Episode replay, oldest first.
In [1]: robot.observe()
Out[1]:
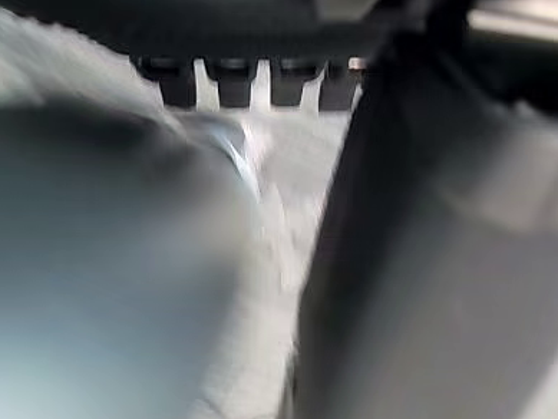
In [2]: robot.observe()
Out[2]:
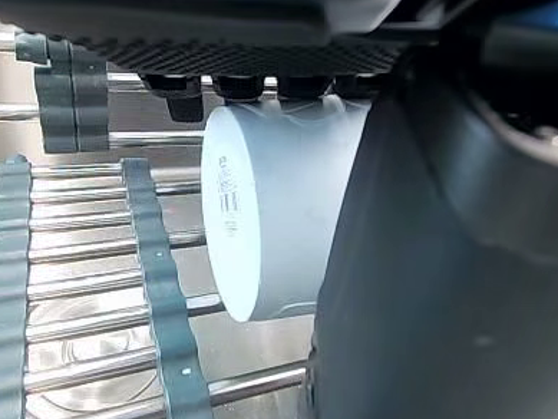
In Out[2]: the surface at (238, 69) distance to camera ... 77 millimetres.
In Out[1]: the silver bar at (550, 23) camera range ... 47 millimetres.
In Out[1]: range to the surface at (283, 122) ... 630 millimetres.
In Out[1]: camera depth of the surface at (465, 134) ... 47 millimetres.
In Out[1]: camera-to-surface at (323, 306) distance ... 68 millimetres.
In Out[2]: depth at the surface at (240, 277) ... 107 millimetres.
